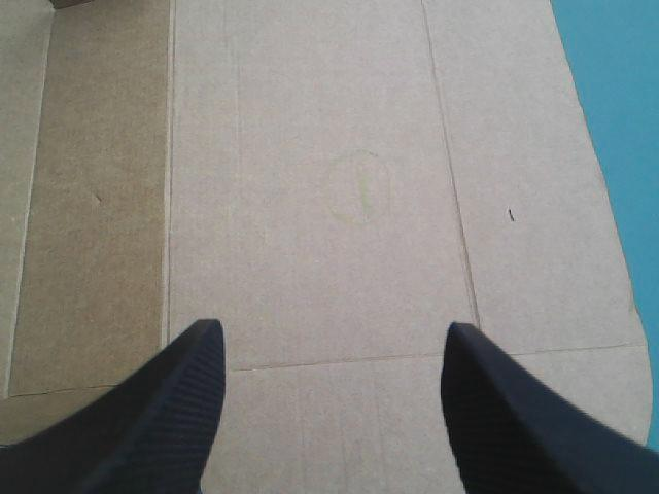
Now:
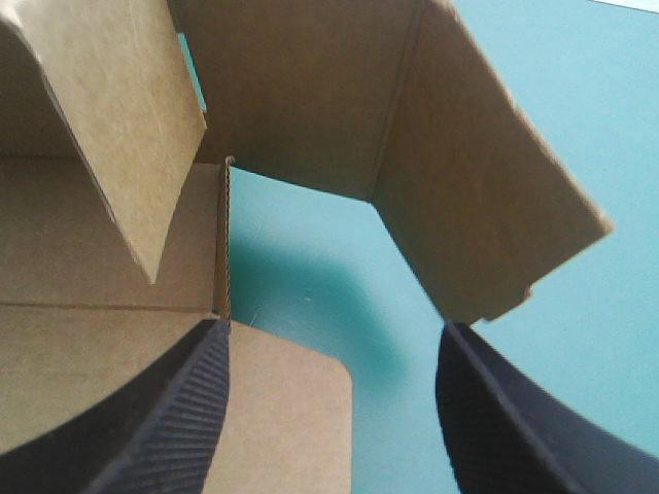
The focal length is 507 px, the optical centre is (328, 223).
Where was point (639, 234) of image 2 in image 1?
out of view
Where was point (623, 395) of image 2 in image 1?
out of view
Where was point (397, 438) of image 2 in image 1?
hidden
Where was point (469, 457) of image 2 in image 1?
on the gripper
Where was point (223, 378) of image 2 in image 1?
on the gripper
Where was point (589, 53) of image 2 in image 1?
out of view
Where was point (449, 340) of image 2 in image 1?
on the gripper
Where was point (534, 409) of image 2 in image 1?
on the gripper
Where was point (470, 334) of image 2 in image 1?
on the gripper
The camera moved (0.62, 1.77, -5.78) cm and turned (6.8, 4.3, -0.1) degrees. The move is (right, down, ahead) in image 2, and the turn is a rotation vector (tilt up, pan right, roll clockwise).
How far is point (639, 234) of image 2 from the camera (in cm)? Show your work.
In image 1: out of view, so can't triangulate
Estimated depth ≈ 41.4 cm
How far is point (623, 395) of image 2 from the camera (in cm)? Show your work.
In image 1: out of view, so can't triangulate
Estimated depth ≈ 35.5 cm
